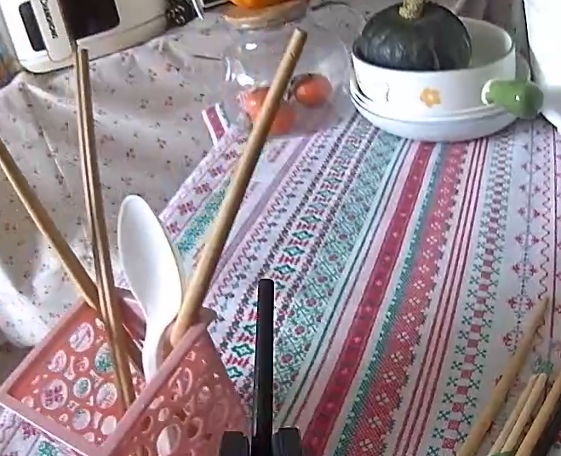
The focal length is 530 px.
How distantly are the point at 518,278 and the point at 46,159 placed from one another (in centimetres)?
61.7

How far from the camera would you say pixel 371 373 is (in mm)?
279

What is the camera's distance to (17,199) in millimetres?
696

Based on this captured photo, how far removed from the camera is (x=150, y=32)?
2.114 ft

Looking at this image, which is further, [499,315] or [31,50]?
[31,50]

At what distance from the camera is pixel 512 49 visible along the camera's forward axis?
1.322 feet

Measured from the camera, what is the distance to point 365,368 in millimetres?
283

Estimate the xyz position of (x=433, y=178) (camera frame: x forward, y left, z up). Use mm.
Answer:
(407, -122, 42)

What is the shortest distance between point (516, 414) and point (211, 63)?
551mm

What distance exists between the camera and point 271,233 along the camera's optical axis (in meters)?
0.395

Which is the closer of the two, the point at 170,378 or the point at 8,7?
the point at 170,378

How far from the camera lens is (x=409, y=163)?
0.430 m

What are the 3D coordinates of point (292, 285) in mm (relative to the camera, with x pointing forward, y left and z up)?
(346, -8, -38)

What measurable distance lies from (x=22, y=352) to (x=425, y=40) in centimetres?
79.8

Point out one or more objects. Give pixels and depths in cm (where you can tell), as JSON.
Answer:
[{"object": "green squash", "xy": [418, 54], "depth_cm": 40.9}, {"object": "black chopstick", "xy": [262, 360]}, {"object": "white spoon", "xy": [150, 258], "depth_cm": 20.1}, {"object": "pink basket", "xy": [124, 403]}]

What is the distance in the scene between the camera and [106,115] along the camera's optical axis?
2.174ft

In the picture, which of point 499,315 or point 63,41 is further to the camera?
point 63,41

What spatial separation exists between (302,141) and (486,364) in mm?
290
